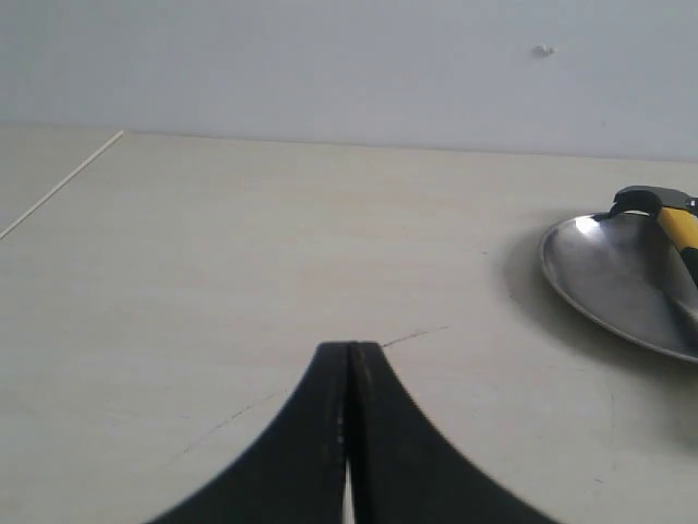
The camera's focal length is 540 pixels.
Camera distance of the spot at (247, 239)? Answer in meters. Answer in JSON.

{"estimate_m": 0.507}

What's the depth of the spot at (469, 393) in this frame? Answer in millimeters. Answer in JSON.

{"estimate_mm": 353}

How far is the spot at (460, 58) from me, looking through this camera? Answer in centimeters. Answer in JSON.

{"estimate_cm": 62.6}

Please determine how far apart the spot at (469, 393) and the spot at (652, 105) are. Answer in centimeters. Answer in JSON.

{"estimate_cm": 47.3}

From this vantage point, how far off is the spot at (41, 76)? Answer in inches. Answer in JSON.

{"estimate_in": 27.4}

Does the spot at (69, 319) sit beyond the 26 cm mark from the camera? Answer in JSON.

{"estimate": true}

